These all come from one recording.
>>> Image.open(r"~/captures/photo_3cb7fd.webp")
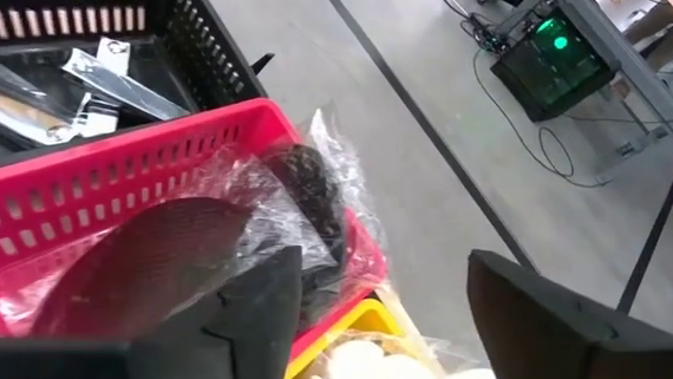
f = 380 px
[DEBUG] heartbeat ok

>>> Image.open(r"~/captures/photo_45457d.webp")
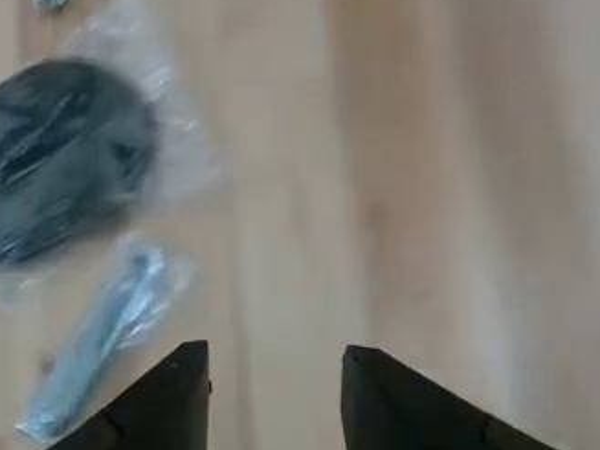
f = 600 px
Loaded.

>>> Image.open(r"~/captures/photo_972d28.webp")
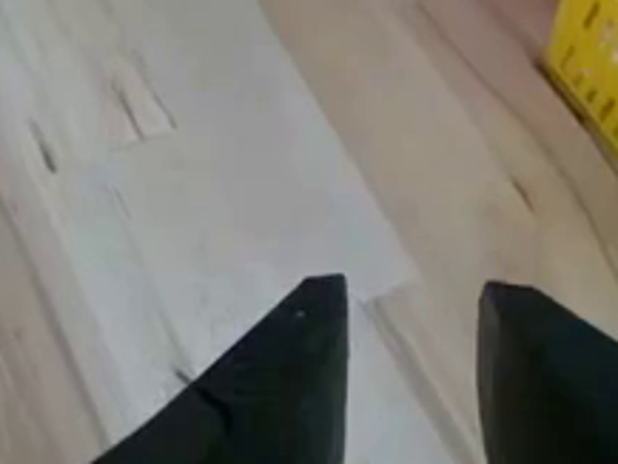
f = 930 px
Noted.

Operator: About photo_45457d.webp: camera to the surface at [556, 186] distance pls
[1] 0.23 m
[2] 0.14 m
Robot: 1
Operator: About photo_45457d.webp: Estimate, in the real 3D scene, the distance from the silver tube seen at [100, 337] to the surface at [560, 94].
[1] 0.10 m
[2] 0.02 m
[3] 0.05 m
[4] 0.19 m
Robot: 4
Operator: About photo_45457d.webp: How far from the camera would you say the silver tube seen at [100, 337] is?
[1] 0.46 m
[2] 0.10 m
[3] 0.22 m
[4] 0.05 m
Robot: 3
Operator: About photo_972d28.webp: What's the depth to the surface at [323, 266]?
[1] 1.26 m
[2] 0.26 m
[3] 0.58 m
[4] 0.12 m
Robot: 2
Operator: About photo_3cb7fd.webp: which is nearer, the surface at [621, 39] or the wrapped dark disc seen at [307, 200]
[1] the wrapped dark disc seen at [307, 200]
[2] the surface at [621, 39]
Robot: 1
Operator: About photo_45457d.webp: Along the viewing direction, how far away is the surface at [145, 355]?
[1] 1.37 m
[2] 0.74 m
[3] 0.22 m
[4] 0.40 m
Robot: 3
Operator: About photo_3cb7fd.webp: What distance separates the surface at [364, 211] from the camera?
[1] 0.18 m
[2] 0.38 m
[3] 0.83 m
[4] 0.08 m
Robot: 1
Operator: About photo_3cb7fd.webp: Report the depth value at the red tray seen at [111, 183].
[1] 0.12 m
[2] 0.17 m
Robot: 2
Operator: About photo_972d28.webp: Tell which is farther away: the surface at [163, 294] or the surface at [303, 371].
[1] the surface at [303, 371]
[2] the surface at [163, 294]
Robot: 2
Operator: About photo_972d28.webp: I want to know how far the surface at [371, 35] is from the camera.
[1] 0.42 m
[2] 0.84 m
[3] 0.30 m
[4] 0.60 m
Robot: 3
